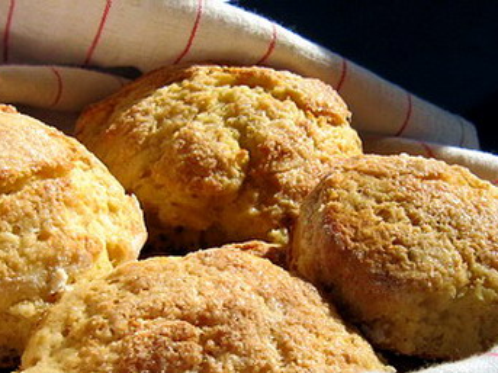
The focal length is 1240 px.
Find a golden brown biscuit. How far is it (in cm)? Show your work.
Pixel: (183, 335)
Endpoints: (23, 356), (334, 312)
Apparent size = √((334 - 23)² + (356 - 312)²) = 314 px
Real size ≈ 6.2 cm
Depth = focal length · real size / apparent size = 1240 · 6.2 / 314 = 24.5 cm
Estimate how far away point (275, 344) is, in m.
0.243
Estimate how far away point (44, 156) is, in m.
0.272
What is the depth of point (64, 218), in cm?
26.6
